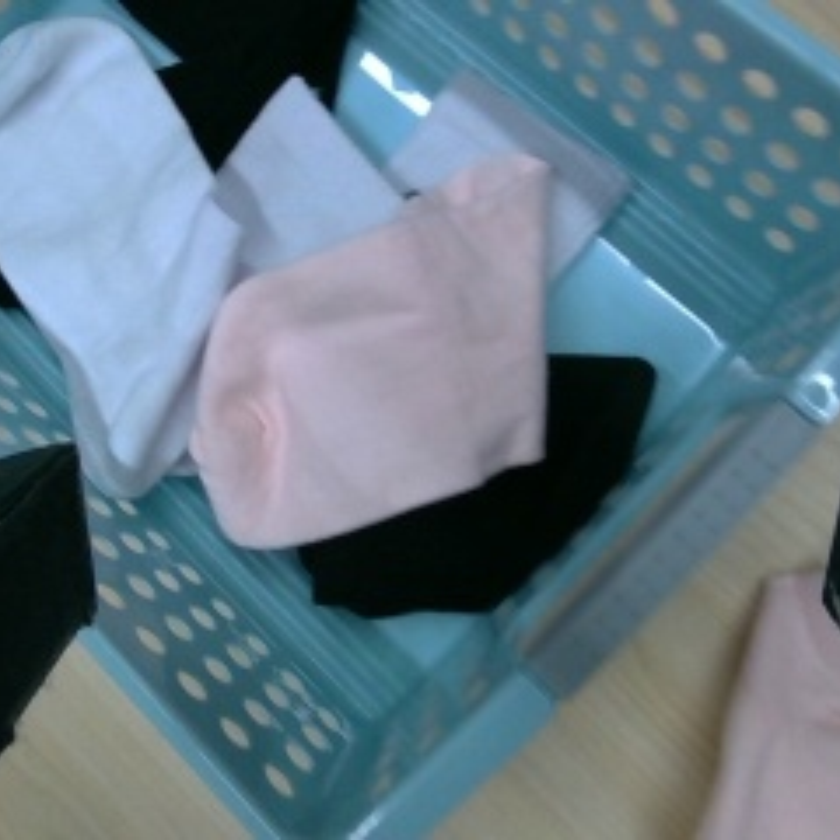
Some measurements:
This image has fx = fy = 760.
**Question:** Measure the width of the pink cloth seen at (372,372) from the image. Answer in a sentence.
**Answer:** The pink cloth seen at (372,372) is approximately 0.078 meters in width.

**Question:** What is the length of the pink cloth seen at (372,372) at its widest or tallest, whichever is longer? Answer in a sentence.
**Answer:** In the real world, the longest dimension of the pink cloth seen at (372,372) is about 0.114 meters.

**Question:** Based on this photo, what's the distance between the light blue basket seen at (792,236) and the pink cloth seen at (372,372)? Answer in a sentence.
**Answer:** The 3D distance between the light blue basket seen at (792,236) and the pink cloth seen at (372,372) comes to 0.125 meters.

